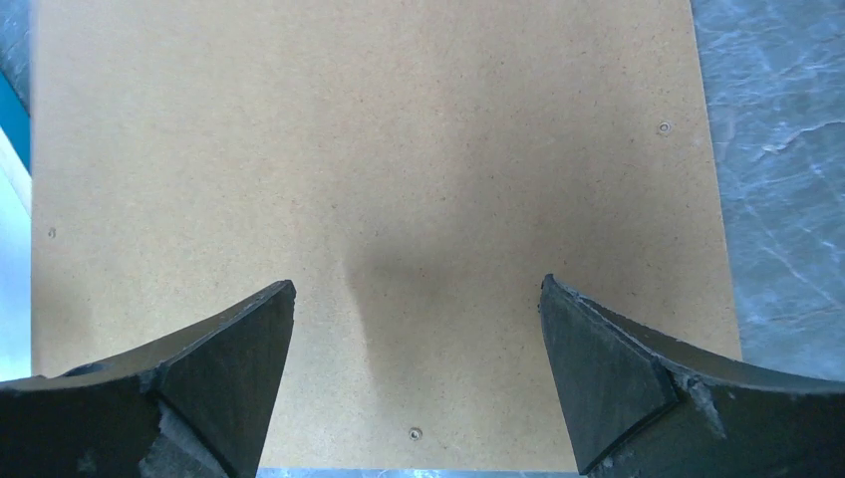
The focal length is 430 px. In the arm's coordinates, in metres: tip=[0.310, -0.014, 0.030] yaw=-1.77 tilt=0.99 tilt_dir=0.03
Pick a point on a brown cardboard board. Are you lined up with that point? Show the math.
Brown cardboard board: at (406, 153)
Going straight down, the gripper lands at: (433, 286)
Offset right in the image: about -0.011 m
Offset up in the image: about 0.053 m
Image right, in the arm's axes = (cos(yaw), sin(yaw)) = (cos(-1.77), sin(-1.77)) = (-0.198, -0.980)
Image up, in the arm's axes = (-sin(yaw), cos(yaw)) = (0.980, -0.198)
Move = offset right * image right + offset up * image up = -0.011 * (-0.198, -0.980) + 0.053 * (0.980, -0.198) = (0.054, 0.000) m
New position = tip + move = (0.310, -0.014) + (0.054, 0.000) = (0.364, -0.014) m
Length of the move = sqrt(0.054^2 + 0.000^2) = 0.054 m
Lined up (within 0.02 m)? 0.054 >= 0.02, so no
